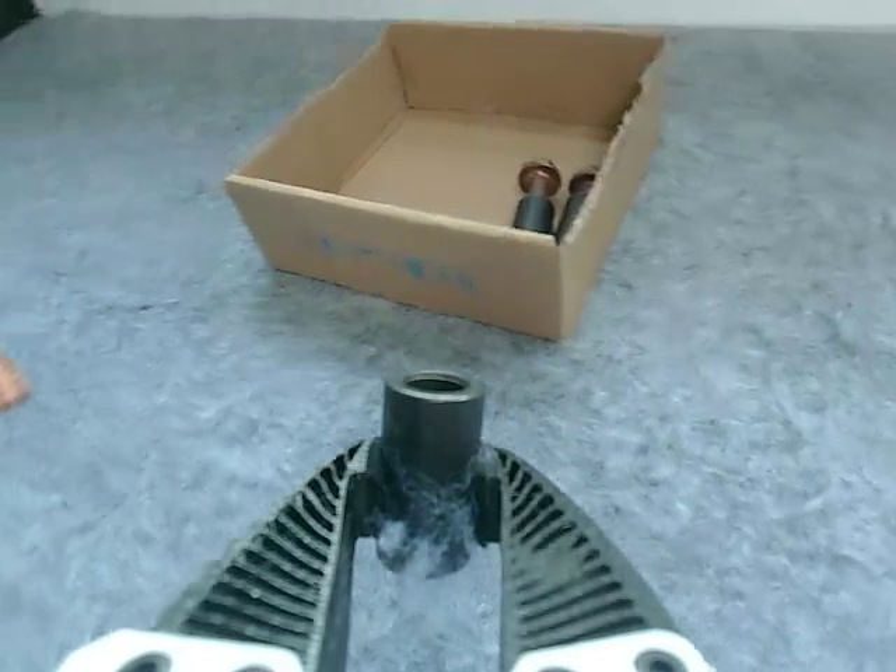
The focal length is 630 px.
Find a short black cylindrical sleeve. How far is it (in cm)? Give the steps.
Pixel: (436, 409)
Opposite edges: (427, 477), (436, 371)
Span in the image = √((436 - 427)² + (477 - 371)²) = 106 px
True span ≈ 1.9 cm
Depth = focal length · true span / span in the image = 630 · 1.9 / 106 = 11.3 cm
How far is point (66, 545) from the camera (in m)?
0.221
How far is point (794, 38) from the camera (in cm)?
36.2
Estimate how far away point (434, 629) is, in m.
0.184
